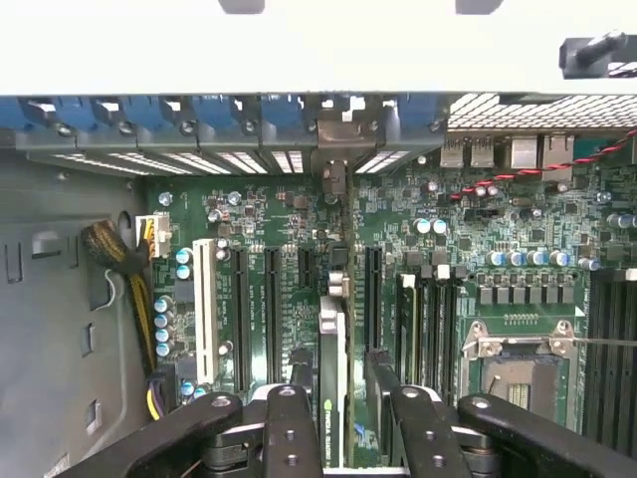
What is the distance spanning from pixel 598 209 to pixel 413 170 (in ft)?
0.39

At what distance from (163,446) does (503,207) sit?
0.744 feet

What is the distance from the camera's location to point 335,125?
12.9 centimetres

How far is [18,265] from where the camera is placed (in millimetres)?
140

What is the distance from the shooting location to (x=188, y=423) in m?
0.09

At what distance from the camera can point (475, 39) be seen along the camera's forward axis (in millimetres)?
88

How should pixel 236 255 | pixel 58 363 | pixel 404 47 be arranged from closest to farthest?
pixel 404 47, pixel 58 363, pixel 236 255

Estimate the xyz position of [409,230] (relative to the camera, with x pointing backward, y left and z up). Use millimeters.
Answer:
(-242, -57, 8)

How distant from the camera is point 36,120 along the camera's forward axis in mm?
121

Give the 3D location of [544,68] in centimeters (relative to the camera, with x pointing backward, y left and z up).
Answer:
(-8.9, -5.2, 4.0)

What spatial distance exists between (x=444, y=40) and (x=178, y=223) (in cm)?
19.1

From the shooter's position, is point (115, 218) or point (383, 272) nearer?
point (115, 218)

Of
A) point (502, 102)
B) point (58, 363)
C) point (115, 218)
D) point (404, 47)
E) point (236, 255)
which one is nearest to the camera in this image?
point (404, 47)

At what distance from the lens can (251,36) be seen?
0.282 ft

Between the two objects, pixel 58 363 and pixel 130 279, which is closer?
pixel 58 363

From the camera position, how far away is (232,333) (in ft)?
0.80

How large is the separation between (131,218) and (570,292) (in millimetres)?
273

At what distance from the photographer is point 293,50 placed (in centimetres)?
8.7

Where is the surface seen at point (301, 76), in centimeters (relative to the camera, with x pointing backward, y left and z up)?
(-8.7, 0.4, 3.7)

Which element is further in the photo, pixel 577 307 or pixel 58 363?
pixel 577 307

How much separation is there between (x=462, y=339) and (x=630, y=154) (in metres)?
0.14

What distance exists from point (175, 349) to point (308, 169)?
0.14m

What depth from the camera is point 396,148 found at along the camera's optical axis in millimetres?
139
